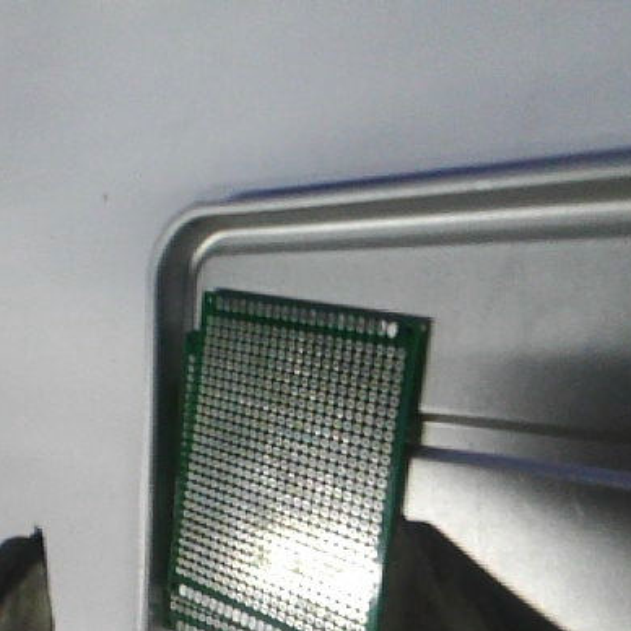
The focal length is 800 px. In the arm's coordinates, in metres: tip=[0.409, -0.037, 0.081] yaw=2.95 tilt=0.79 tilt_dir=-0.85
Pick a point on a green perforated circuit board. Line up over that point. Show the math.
Green perforated circuit board: pixel (301, 391)
Where the gripper would land: (424, 540)
Error right in the picture ≈ -0.028 m
Error up in the picture ≈ 0.032 m
Picture right, in the arm's axes = (cos(yaw), sin(yaw)) = (cos(2.95), sin(2.95)) = (-0.982, 0.190)
Picture up, in the arm's axes = (-sin(yaw), cos(yaw)) = (-0.190, -0.982)
Move = error right × picture right + error up × picture up = -0.028 × (-0.982, 0.190) + 0.032 × (-0.190, -0.982) = (0.021, -0.037) m
New position = tip + move = (0.409, -0.037) + (0.021, -0.037) = (0.430, -0.074) m
Distance to move = √(0.021² + (-0.037)²) = 0.043 m
Lined up before moving (within 0.02 m)? 0.043 ≥ 0.02, so no
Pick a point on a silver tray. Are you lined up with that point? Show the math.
Silver tray: pixel (570, 277)
Where the gripper would land: (424, 540)
Error right in the picture ≈ 0.033 m
Error up in the picture ≈ 0.050 m
Picture right, in the arm's axes = (cos(yaw), sin(yaw)) = (cos(2.95), sin(2.95)) = (-0.982, 0.190)
Picture up, in the arm's axes = (-sin(yaw), cos(yaw)) = (-0.190, -0.982)
Move = error right × picture right + error up × picture up = 0.033 × (-0.982, 0.190) + 0.050 × (-0.190, -0.982) = (-0.042, -0.043) m
New position = tip + move = (0.409, -0.037) + (-0.042, -0.043) = (0.367, -0.080) m
Distance to move = √((-0.042)² + (-0.043)²) = 0.060 m
Lined up (within 0.02 m)? 0.060 ≥ 0.02, so no
